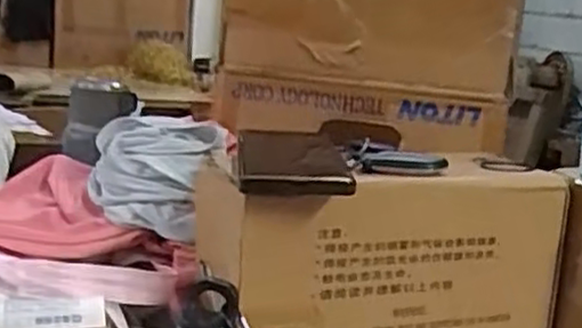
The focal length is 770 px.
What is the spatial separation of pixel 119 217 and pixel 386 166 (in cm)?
24.4

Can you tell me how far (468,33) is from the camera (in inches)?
33.47

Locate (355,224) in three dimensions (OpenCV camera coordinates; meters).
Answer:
(0.048, 0.044, 0.568)

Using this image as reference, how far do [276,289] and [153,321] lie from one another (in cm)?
24.9

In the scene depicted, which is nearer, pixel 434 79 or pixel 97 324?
pixel 97 324

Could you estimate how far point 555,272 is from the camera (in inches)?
25.14

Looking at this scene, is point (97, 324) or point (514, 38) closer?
point (97, 324)

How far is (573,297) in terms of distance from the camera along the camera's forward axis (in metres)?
0.655

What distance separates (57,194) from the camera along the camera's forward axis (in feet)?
2.407

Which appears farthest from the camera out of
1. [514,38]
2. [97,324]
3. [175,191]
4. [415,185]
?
[514,38]

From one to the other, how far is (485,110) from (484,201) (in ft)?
0.875

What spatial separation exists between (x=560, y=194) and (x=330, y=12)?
0.368 metres

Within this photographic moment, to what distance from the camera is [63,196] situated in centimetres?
73.1

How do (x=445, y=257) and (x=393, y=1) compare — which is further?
(x=393, y=1)

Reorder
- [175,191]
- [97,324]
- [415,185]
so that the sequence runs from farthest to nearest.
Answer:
[175,191], [415,185], [97,324]

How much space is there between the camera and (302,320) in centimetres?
57.3

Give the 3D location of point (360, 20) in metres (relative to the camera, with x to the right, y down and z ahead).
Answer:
(0.081, -0.168, 0.904)

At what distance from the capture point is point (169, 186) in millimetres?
680

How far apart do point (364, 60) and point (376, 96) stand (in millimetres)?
44

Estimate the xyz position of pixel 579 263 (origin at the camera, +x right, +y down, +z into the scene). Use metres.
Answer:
(0.250, 0.086, 0.645)

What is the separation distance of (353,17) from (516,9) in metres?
0.190

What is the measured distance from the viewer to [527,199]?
0.612 m

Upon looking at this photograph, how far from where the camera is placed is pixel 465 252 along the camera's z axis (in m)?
0.609
